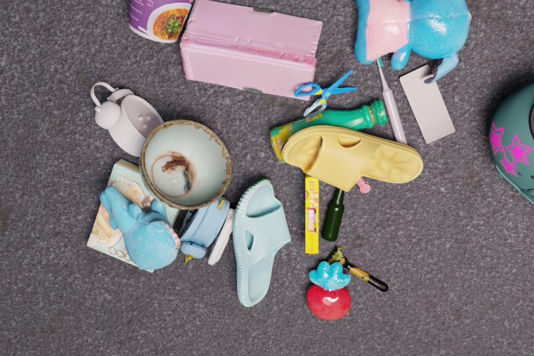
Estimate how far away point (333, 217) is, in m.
1.010
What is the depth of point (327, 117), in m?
0.921
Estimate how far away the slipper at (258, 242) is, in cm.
102.3
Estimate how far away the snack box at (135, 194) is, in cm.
105.2
